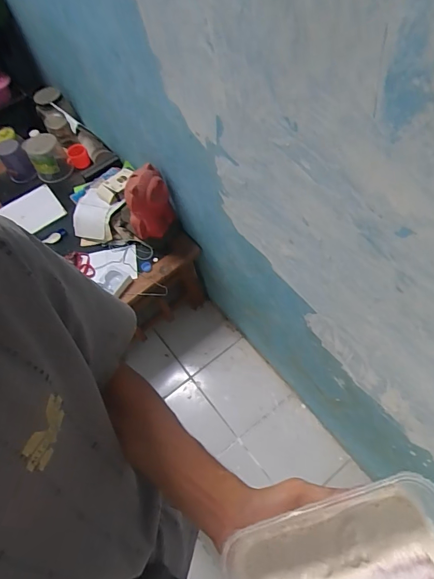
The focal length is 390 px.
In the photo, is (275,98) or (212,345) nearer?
(275,98)

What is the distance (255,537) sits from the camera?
31.2 centimetres

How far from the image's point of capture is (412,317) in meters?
0.652

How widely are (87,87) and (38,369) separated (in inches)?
53.83

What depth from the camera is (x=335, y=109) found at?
20.01 inches

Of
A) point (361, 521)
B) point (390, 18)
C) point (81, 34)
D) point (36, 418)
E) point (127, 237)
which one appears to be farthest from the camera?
point (127, 237)

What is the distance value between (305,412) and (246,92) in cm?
123.7

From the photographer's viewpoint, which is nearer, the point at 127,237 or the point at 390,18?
the point at 390,18

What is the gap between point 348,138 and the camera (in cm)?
51.8

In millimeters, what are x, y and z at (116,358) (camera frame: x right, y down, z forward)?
(-119, 82, 461)

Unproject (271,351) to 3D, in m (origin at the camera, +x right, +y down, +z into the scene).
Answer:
(0.213, 0.242, 1.506)

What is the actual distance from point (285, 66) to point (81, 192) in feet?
3.697

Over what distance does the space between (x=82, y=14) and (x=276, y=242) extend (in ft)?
2.711

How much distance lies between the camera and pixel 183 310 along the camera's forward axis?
1775 mm

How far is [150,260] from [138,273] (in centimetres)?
6.8

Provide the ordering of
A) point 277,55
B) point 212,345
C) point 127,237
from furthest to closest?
1. point 212,345
2. point 127,237
3. point 277,55

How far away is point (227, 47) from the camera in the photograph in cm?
62.3

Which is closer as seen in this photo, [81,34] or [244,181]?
[244,181]

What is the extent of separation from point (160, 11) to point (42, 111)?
42.33 inches

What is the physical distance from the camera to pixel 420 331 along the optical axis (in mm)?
657

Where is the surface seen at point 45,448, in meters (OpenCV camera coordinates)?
(-0.130, 0.121, 0.295)

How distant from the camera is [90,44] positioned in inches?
44.64

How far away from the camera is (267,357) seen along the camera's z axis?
1.643m
